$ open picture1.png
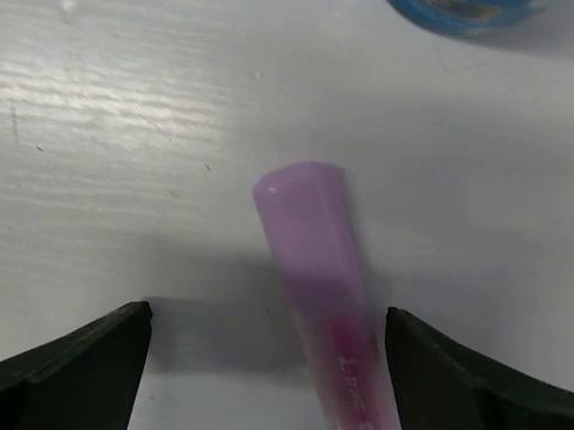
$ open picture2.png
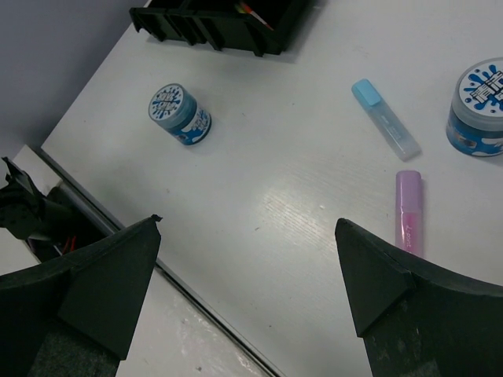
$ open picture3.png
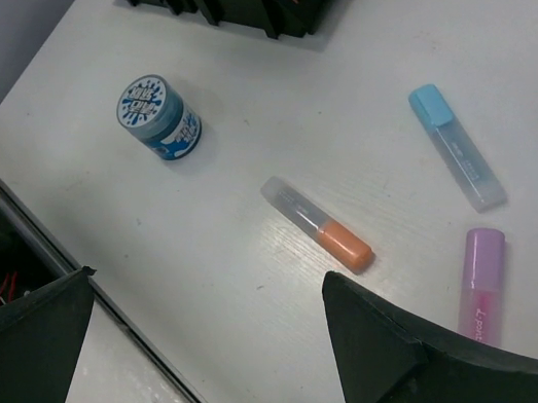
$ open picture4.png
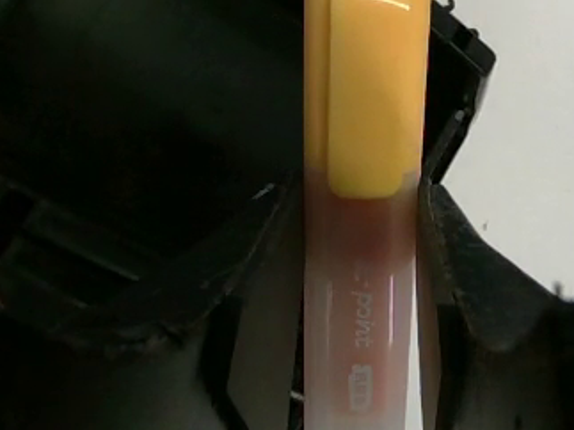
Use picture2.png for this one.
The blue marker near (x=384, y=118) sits 0.270 m from the gripper's fingertips.
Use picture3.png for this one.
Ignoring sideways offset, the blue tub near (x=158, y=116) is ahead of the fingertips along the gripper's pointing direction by 0.256 m.
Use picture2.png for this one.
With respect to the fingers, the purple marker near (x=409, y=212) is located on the right.
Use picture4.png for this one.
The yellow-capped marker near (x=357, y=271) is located 0.016 m from the end effector's fingertips.
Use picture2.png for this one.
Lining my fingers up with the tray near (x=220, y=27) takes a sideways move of 0.055 m left.
